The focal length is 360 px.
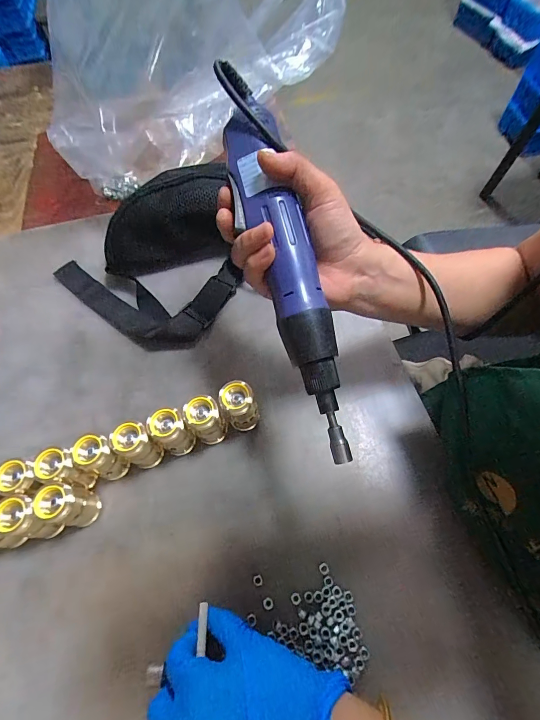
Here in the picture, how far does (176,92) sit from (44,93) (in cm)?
27.4

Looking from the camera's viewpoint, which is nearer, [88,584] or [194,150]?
[88,584]

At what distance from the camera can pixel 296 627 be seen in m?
0.296

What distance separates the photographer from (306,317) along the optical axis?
249 mm

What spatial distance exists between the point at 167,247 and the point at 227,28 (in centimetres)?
43.7

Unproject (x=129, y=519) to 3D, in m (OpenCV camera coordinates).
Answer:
(-0.135, 0.153, 0.350)

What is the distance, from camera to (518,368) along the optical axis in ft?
1.284

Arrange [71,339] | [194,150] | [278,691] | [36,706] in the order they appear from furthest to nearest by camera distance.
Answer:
[194,150] > [71,339] > [36,706] > [278,691]

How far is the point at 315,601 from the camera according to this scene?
30.5 centimetres

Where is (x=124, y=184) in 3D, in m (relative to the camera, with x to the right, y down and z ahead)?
(-0.217, -0.262, 0.544)

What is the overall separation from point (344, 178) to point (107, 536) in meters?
1.626

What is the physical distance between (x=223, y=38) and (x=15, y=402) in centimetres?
67.1

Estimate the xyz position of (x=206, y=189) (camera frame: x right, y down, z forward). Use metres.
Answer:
(-0.077, -0.206, 0.439)

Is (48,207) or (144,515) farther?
(48,207)

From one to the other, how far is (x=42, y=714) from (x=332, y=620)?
0.234 meters

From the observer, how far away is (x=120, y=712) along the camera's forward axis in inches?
10.91

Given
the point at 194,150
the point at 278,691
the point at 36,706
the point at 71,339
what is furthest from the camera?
the point at 194,150

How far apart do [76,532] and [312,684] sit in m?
0.242

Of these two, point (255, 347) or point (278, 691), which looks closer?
point (278, 691)

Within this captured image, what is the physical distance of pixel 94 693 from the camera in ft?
0.937

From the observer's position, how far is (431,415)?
416 millimetres

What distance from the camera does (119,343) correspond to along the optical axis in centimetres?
43.8

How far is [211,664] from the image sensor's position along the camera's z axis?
261mm
